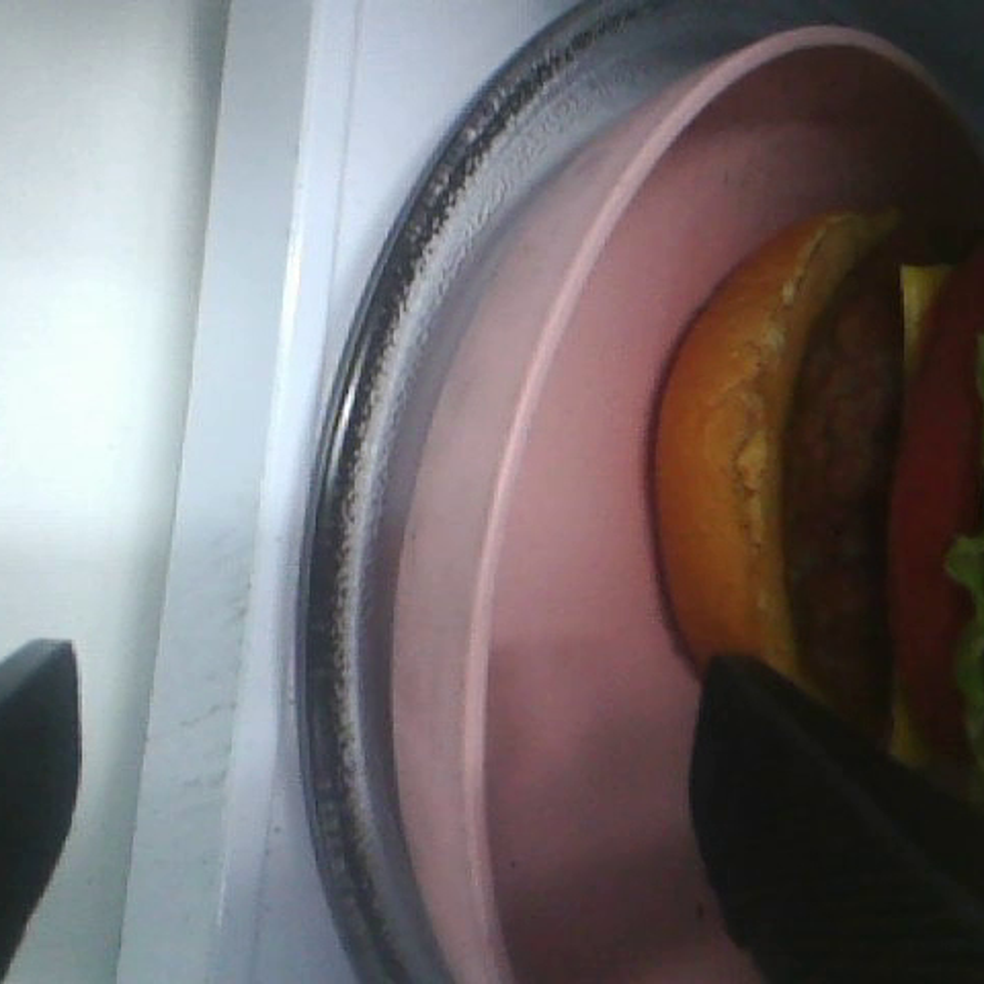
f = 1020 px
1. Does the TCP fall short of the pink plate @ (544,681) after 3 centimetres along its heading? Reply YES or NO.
YES
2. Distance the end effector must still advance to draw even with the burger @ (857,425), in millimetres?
Measured along the approach axis, the fingertips are short of the burger @ (857,425) by 62 millimetres.
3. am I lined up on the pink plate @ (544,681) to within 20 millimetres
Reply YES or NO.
NO
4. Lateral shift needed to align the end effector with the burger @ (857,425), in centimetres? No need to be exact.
The side offset from the fingertips to the burger @ (857,425) works out to 8 centimetres to the right.
